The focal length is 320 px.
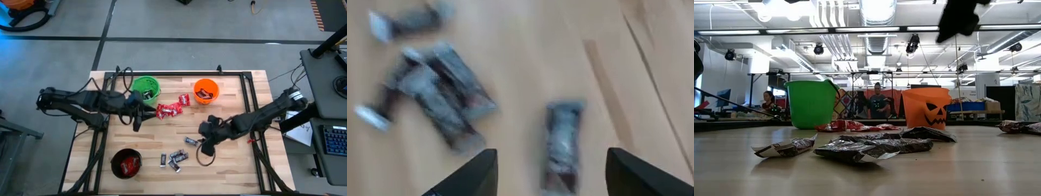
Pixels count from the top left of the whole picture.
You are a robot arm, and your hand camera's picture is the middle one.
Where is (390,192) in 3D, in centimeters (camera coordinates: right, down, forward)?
(-11.3, 8.2, 27.8)

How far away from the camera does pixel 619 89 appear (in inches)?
10.76

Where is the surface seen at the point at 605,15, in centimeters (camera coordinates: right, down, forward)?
(7.9, -7.6, 29.5)

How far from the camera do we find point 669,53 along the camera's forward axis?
0.904 ft

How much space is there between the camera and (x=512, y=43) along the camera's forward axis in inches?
11.86

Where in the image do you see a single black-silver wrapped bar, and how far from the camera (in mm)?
(560, 147), 250 mm

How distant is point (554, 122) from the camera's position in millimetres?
259

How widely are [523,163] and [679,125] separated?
13.3 cm

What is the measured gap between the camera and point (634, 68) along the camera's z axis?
0.276 metres

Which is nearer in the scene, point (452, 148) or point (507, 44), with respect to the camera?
point (452, 148)

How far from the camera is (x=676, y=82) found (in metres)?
0.268

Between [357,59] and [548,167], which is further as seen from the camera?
[357,59]

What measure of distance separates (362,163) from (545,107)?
17.2cm

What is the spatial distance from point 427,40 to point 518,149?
0.458 ft

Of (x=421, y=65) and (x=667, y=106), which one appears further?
(x=421, y=65)

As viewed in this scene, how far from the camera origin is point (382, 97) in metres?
0.295

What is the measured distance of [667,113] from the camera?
0.261 meters

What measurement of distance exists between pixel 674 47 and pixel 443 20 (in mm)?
216
